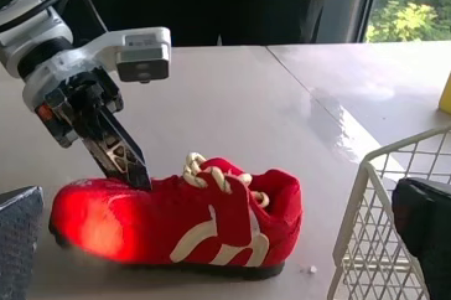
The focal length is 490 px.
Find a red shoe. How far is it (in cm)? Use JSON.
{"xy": [201, 220], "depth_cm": 29.3}
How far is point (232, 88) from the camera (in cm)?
57.6
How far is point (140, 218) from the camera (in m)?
0.29
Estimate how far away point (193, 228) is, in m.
0.29
